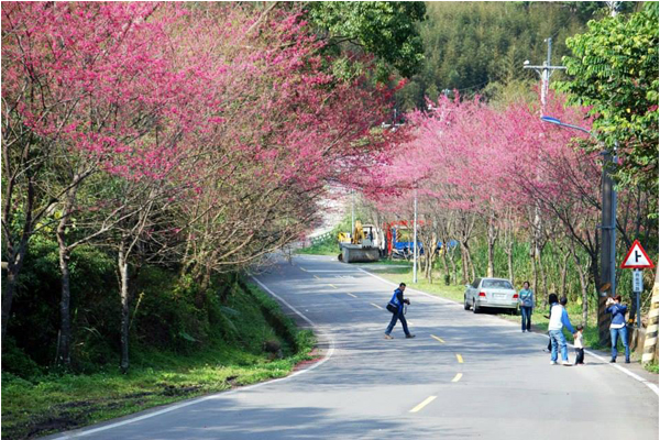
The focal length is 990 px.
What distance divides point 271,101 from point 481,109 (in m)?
30.5

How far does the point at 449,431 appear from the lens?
12688 millimetres

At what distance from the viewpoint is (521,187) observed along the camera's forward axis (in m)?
34.7

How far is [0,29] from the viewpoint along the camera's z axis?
14500mm

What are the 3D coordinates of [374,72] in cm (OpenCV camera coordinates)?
(129, -429, 2858)

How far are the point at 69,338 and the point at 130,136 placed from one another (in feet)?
17.4

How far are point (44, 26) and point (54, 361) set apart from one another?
755cm

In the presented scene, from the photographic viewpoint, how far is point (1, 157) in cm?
1794

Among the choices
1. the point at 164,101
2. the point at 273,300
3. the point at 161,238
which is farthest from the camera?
the point at 273,300

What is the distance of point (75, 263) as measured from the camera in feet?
66.8

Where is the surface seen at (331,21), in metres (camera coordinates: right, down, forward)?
(0.05, -5.50, 27.30)

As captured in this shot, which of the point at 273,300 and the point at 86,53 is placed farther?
the point at 273,300

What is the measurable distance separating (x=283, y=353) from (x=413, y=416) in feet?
48.7

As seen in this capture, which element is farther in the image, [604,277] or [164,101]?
[604,277]

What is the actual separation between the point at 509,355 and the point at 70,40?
14.7 m

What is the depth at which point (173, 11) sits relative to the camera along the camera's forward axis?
68.3ft

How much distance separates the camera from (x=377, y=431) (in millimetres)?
12695

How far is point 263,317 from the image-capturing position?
3809 cm

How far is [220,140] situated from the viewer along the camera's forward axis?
66.6 ft

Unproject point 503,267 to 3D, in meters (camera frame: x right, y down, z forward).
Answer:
(8.94, 2.47, 50.84)

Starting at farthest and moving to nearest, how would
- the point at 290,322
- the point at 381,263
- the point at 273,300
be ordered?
the point at 381,263, the point at 273,300, the point at 290,322

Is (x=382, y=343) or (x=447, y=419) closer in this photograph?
(x=447, y=419)

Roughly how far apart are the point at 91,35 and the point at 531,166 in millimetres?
23617
